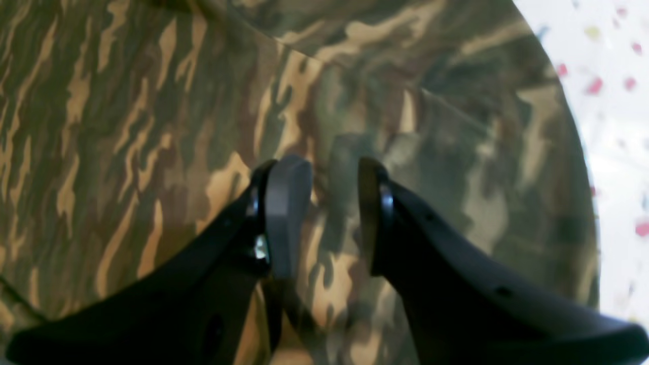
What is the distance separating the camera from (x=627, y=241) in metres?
0.148

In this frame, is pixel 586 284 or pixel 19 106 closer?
pixel 586 284

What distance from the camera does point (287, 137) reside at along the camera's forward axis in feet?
0.617

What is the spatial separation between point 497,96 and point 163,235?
0.787 ft

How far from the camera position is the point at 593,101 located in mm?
155

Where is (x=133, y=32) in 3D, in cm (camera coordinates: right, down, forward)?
(-15.1, -11.9, 21.7)

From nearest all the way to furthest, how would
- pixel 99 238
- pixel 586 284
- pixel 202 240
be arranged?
pixel 202 240 → pixel 586 284 → pixel 99 238

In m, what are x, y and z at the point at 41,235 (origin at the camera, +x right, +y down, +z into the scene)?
(-0.227, 0.042, 0.219)

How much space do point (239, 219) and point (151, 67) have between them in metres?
0.198

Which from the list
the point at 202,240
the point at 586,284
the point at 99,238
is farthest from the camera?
the point at 99,238

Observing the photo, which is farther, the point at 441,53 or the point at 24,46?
the point at 24,46

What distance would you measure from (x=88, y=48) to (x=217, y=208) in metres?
0.175

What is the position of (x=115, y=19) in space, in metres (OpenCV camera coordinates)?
(-0.169, -0.132, 0.221)

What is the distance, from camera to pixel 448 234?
7.1 centimetres

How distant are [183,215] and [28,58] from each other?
20.2cm

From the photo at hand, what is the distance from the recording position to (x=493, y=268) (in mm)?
60

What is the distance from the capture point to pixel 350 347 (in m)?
0.168

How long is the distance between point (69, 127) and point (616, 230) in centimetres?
37.7

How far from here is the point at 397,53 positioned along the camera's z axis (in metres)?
0.176

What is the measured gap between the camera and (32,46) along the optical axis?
0.764 feet

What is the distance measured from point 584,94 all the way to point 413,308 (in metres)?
0.169

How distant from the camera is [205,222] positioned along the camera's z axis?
0.196 metres
